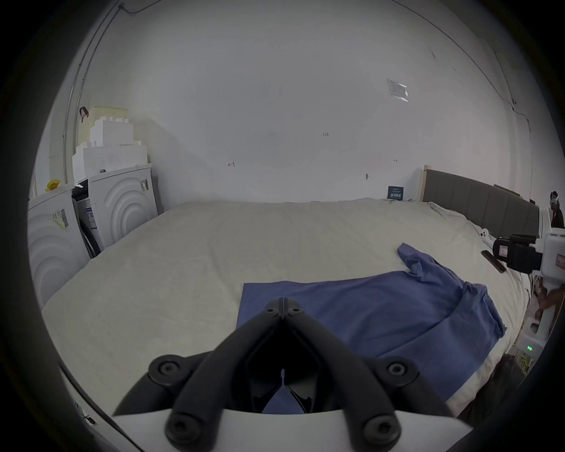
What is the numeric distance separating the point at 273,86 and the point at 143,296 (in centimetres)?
125.4

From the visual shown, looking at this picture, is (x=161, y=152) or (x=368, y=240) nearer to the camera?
(x=368, y=240)

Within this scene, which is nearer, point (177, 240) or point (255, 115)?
point (177, 240)

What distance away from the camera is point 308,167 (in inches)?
42.36

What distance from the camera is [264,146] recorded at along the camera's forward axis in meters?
1.009

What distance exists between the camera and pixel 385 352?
189 millimetres

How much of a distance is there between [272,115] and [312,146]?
1.122ft

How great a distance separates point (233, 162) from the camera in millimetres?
1037

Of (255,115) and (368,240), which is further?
(255,115)

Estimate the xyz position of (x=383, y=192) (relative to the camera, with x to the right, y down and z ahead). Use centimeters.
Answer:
(80.3, -27.9, 116.4)

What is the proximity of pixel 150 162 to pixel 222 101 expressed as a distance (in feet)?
2.338

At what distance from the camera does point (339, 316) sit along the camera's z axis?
0.274 meters

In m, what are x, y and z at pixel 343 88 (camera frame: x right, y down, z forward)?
(0.426, -0.973, 0.862)

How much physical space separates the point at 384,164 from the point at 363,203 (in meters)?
0.426

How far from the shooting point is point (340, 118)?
0.953 meters

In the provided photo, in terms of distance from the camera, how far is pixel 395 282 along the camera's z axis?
335mm

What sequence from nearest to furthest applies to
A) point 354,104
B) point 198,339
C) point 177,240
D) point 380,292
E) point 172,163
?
point 198,339
point 380,292
point 177,240
point 354,104
point 172,163

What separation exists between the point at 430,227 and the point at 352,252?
547 mm

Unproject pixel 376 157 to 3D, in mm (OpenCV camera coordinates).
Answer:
(703, -522, 1064)

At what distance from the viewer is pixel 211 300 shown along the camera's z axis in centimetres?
30.7

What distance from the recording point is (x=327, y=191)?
1.141 meters

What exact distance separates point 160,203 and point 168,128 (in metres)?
0.587

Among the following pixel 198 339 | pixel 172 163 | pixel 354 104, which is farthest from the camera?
pixel 172 163
